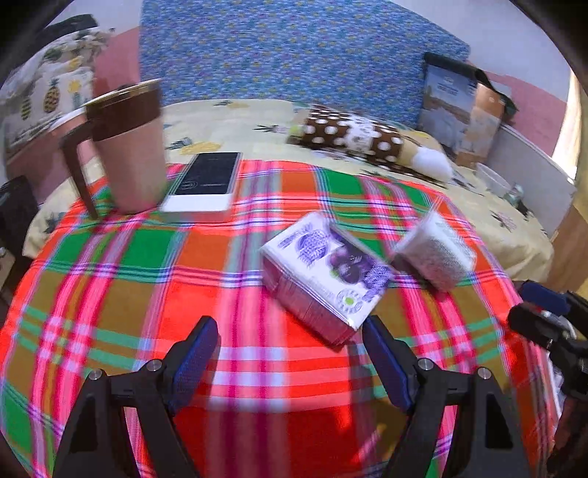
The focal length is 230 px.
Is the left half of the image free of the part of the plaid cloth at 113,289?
no
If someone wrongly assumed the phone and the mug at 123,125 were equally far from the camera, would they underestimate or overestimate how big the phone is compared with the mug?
underestimate
